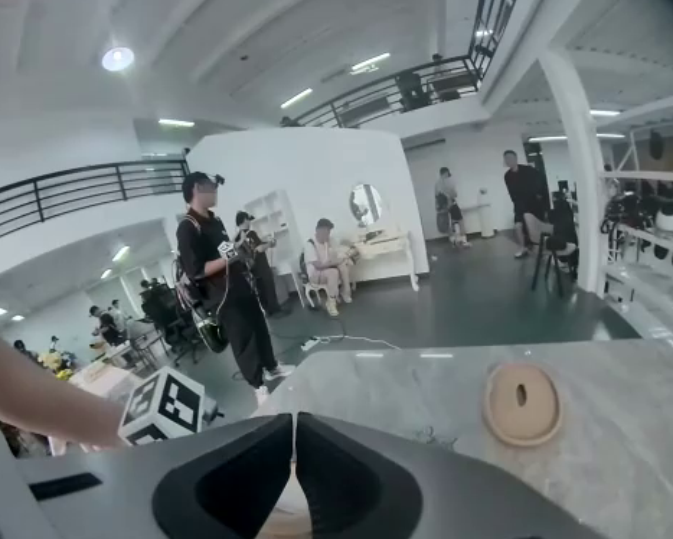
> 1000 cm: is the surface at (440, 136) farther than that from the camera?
No
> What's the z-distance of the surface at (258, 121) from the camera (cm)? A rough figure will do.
Approximately 636 cm
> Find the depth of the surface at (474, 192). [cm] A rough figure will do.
Approximately 450 cm
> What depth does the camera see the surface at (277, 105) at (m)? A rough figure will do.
Approximately 6.81 m
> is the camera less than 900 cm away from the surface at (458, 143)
Yes
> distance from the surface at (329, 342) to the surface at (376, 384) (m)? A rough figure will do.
Approximately 1.75 m
